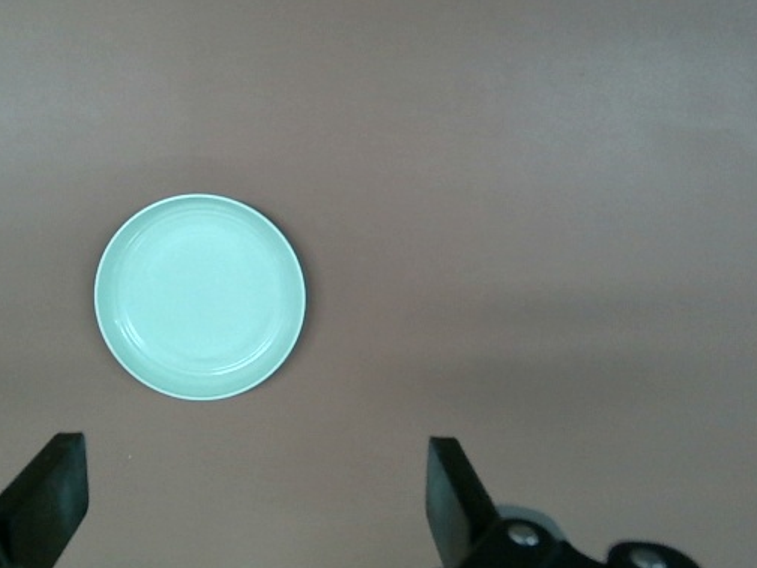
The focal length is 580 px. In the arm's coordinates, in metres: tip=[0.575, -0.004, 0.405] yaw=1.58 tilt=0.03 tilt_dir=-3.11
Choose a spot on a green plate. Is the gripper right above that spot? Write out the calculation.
Green plate: at (200, 298)
Where the gripper would land: (285, 267)
Gap right in the image ≈ -0.084 m
Gap up in the image ≈ -0.031 m
Image right, in the arm's axes = (cos(yaw), sin(yaw)) = (cos(1.58), sin(1.58)) = (-0.009, 1.000)
Image up, in the arm's axes = (-sin(yaw), cos(yaw)) = (-1.000, -0.009)
Move = gap right * image right + gap up * image up = -0.084 * (-0.009, 1.000) + (-0.031) * (-1.000, -0.009) = (0.032, -0.084) m
New position = tip + move = (0.575, -0.004) + (0.032, -0.084) = (0.607, -0.088) m
Length of the move = sqrt(0.032^2 + (-0.084)^2) = 0.090 m
Lined up (within 0.02 m)? 0.090 >= 0.02, so no
